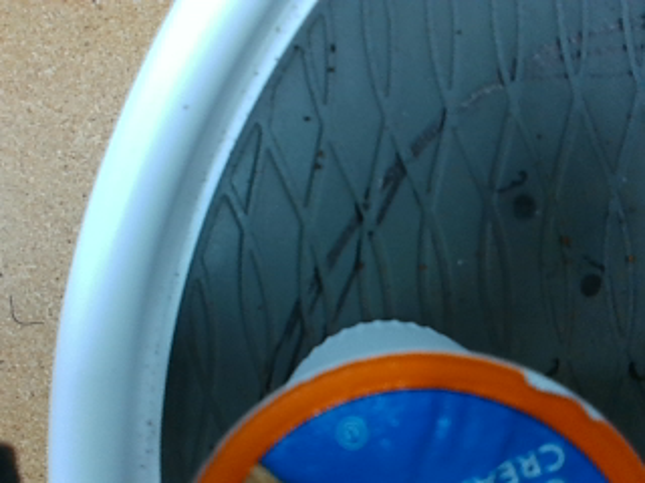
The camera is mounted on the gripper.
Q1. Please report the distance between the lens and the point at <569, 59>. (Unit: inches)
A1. 3.8 inches

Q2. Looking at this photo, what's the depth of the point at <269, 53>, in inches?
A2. 3.8 inches

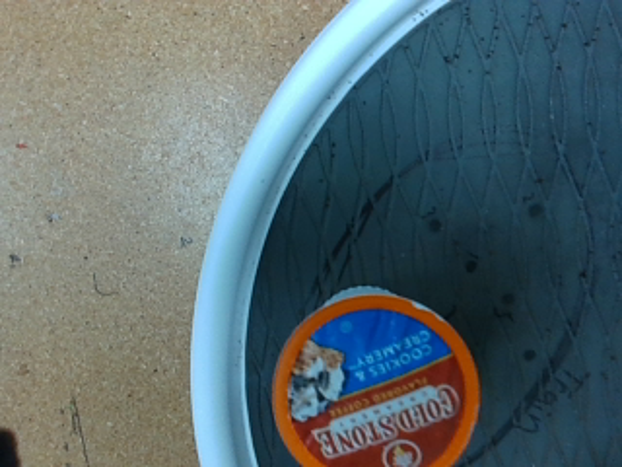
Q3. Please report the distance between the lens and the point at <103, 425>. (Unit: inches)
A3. 15.3 inches

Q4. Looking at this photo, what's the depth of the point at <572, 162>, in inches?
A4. 7.1 inches

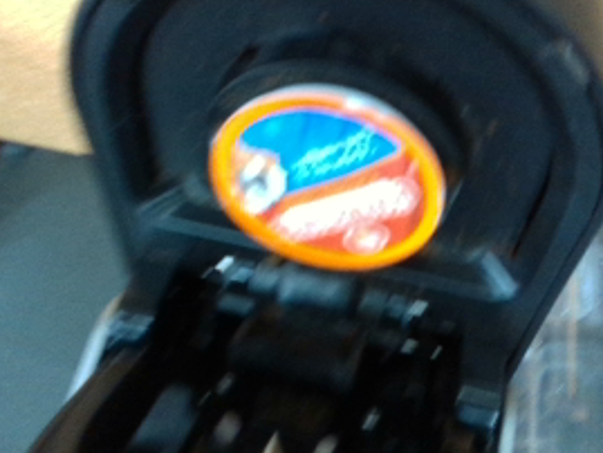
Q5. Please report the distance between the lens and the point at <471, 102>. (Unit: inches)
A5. 5.4 inches

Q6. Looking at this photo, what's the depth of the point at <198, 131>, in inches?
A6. 6.6 inches

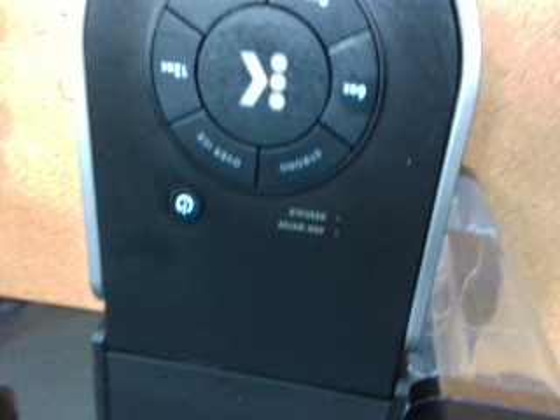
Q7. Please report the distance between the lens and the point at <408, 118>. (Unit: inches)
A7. 6.0 inches

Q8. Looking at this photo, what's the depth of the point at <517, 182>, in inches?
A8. 18.4 inches

